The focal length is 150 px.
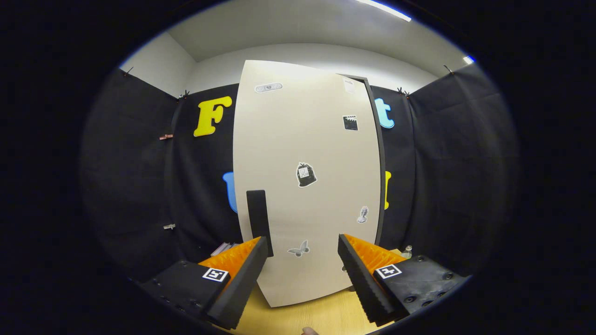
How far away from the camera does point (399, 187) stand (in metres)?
0.92

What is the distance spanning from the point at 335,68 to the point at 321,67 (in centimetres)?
12.6

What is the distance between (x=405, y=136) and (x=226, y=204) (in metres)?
1.36

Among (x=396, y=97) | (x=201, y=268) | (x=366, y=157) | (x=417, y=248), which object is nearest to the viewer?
(x=201, y=268)

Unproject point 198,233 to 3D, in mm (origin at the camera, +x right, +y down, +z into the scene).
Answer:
(-702, 470, 787)

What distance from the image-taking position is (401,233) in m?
0.91

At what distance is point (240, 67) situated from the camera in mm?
904

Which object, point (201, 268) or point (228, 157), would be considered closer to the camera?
point (201, 268)

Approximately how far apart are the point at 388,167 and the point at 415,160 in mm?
281

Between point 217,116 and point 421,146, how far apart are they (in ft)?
4.87

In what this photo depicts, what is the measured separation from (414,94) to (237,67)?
4.930 ft

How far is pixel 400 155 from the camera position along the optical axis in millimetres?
918

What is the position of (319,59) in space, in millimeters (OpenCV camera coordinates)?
(151, -1103, 931)

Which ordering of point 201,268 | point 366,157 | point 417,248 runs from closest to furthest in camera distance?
point 201,268 < point 366,157 < point 417,248

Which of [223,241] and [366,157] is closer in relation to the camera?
[366,157]

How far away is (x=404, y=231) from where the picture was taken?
91.5cm

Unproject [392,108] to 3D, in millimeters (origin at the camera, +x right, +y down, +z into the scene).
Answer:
(693, -568, 914)

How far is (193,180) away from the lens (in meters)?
0.81

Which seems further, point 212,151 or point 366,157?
point 212,151

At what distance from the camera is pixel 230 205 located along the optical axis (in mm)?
850

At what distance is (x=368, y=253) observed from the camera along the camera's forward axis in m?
0.10

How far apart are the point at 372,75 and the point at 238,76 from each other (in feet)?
3.68

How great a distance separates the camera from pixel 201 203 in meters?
0.81
